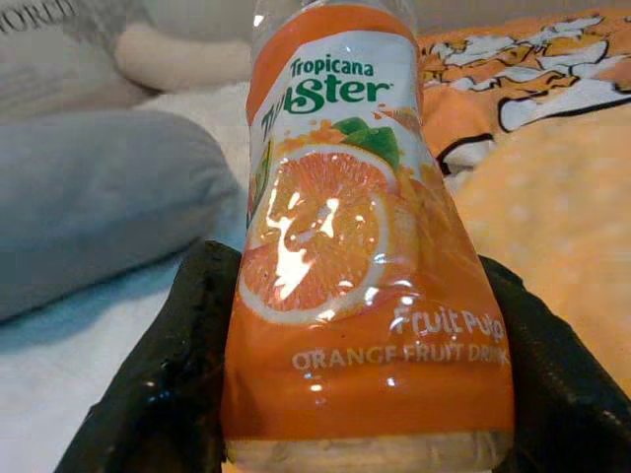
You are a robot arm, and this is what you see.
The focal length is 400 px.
Of the surface at 528,201 and the surface at 71,354, which lies nearer to the camera? the surface at 528,201
Out of the surface at 559,44 and the surface at 500,351, which is closer in? the surface at 500,351
Along the viewing direction, how far away is the surface at 385,413? 2.2 inches
Is the surface at 592,59 more in the foreground than the surface at 216,270? Yes or no? no
If you measured straight from the surface at 528,201 to the surface at 385,413 with a ruler, what would you get? 8.4 inches
